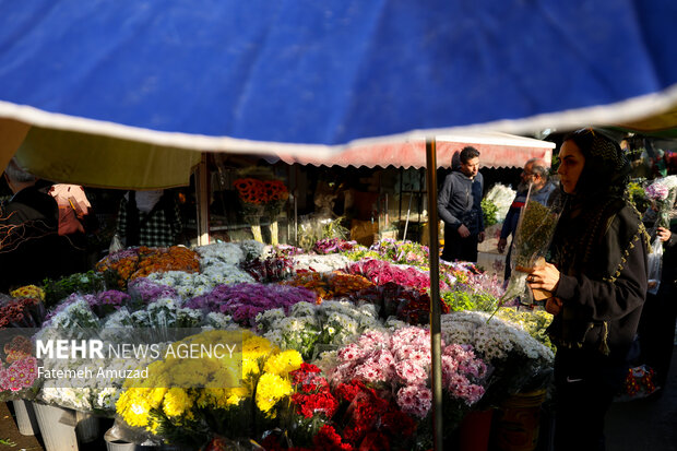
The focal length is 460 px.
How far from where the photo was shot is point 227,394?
174cm

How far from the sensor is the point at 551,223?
1.93 metres

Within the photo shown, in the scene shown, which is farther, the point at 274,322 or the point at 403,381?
the point at 274,322

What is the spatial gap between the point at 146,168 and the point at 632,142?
10.3m

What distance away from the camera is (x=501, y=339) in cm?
224

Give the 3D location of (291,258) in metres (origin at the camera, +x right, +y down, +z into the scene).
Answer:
(-0.47, 0.32, 4.46)

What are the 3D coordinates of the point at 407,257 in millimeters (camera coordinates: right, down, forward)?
(743, 339, 4887)

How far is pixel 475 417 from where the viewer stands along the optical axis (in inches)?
91.4

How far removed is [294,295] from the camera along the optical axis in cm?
288

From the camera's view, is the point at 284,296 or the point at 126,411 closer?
the point at 126,411

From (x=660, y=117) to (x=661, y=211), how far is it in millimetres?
2787

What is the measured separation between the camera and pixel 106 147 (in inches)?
86.7

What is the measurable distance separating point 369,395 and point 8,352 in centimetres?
227

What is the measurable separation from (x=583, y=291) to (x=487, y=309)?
1461 mm

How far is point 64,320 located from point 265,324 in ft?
3.85

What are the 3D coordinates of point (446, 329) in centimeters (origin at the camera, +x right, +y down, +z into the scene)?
(56, 54, 237)

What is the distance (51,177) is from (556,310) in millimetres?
2377

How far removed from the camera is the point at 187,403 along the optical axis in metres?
1.74

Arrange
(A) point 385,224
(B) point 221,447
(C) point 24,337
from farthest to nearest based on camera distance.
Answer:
(A) point 385,224 > (C) point 24,337 > (B) point 221,447

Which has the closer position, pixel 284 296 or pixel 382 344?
pixel 382 344

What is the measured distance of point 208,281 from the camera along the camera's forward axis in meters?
3.34

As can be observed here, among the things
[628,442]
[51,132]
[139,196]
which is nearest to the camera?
[51,132]

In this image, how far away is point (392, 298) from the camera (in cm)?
296
